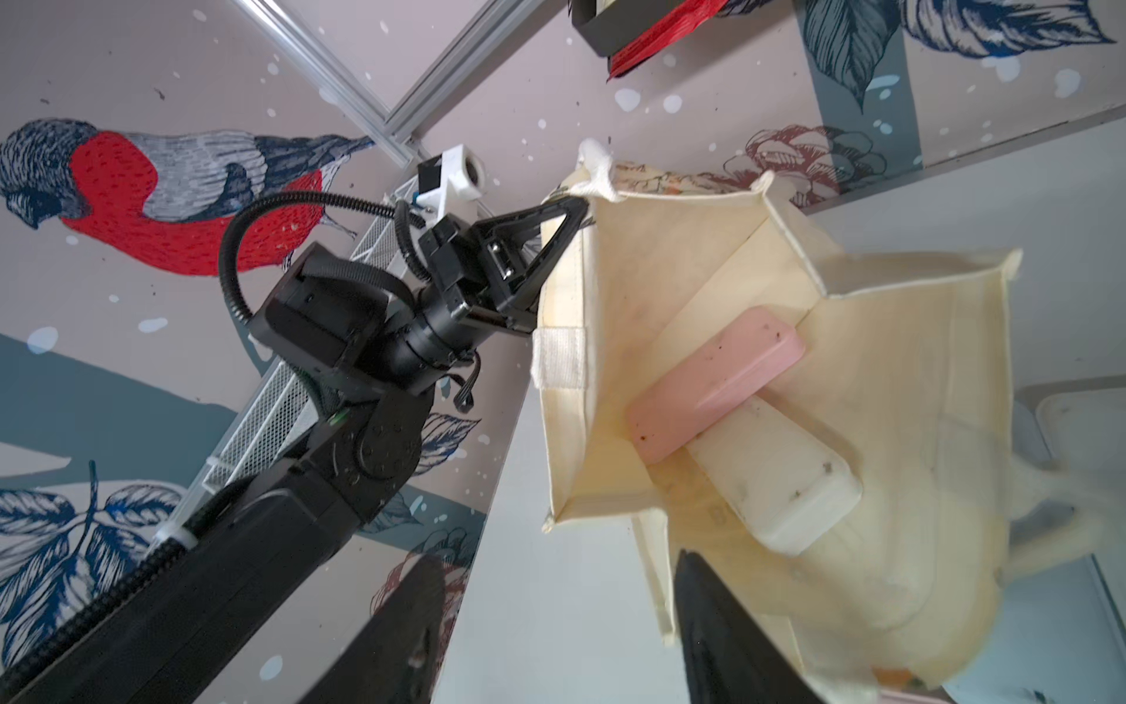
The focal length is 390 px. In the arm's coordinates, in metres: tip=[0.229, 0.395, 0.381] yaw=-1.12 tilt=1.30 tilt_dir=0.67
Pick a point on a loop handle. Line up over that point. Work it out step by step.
Loop handle: at (595, 165)
Spot straight below the gripper: (854, 697)
Error right in the picture ≈ 0.016 m, ignoring height (the point only appears left of the landing spot because of the viewpoint)
Error up in the picture ≈ 0.216 m
Picture right, in the arm's axes = (cos(yaw), sin(yaw)) = (cos(-1.12), sin(-1.12)) = (0.436, -0.900)
Picture up, in the arm's axes = (-sin(yaw), cos(yaw)) = (0.900, 0.436)
Move = error right * picture right + error up * picture up = 0.016 * (0.436, -0.900) + 0.216 * (0.900, 0.436) = (0.201, 0.080) m
Goal = tip + move = (0.229, 0.395) + (0.201, 0.080) = (0.430, 0.475) m
Length of the move = sqrt(0.201^2 + 0.080^2) = 0.216 m
Lined up to begin with (within 0.02 m)? 0.216 >= 0.02, so no
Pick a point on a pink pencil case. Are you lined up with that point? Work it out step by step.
Pink pencil case: at (718, 377)
Spot straight below the gripper: (854, 697)
Error right in the picture ≈ 0.010 m, ignoring height (the point only appears left of the landing spot because of the viewpoint)
Error up in the picture ≈ 0.182 m
Picture right, in the arm's axes = (cos(yaw), sin(yaw)) = (cos(-1.12), sin(-1.12)) = (0.436, -0.900)
Picture up, in the arm's axes = (-sin(yaw), cos(yaw)) = (0.900, 0.436)
Move = error right * picture right + error up * picture up = 0.010 * (0.436, -0.900) + 0.182 * (0.900, 0.436) = (0.168, 0.070) m
Goal = tip + move = (0.229, 0.395) + (0.168, 0.070) = (0.397, 0.465) m
Length of the move = sqrt(0.168^2 + 0.070^2) = 0.182 m
Lined up (within 0.02 m)? 0.182 >= 0.02, so no
